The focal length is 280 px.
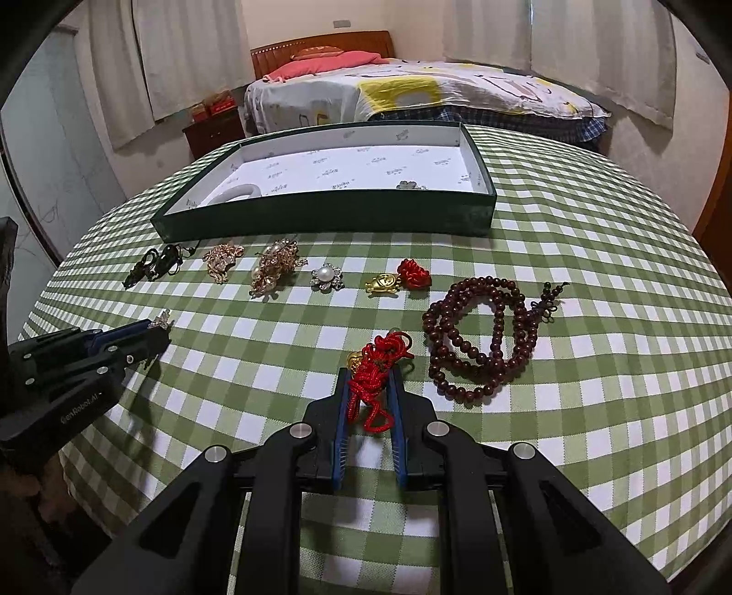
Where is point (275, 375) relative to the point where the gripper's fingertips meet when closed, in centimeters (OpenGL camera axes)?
(-5.0, 0.0, -1.0)

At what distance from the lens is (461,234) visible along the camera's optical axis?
0.195m

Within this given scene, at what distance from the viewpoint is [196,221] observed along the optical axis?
21.8 cm

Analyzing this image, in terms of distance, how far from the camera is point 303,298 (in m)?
0.171

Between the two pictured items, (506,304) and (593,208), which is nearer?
(506,304)

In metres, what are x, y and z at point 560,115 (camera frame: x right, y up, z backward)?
(0.759, 0.759, -0.723)

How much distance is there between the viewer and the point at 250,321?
16.4 cm

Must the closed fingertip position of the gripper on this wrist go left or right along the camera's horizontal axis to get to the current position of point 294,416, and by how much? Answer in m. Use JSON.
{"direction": "left", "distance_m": 0.037}

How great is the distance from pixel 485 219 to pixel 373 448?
6.35 inches

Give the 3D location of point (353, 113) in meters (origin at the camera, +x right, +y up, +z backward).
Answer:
(-0.035, 0.428, -0.518)

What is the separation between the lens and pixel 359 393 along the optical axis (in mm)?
96

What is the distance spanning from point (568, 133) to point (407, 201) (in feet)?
4.112

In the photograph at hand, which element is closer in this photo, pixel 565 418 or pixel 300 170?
pixel 565 418

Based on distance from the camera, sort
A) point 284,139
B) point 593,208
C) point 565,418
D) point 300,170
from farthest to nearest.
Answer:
point 284,139, point 300,170, point 593,208, point 565,418

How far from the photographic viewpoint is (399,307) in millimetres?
159

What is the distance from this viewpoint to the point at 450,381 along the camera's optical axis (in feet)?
0.416

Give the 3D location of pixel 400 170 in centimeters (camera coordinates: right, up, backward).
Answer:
(3.3, 14.5, -27.3)

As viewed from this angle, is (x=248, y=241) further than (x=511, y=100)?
No

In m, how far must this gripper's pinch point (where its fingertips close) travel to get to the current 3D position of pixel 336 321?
0.044

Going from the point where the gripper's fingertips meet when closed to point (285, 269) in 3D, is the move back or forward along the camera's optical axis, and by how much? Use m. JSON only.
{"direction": "forward", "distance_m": 0.053}

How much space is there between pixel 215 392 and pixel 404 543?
0.398ft

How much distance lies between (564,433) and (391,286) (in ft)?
0.411

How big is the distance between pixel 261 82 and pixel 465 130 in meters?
2.257

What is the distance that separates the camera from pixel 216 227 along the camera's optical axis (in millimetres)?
223

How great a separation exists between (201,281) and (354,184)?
169 millimetres

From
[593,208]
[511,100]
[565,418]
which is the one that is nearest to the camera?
[565,418]

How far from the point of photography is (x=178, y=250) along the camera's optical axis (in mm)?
229
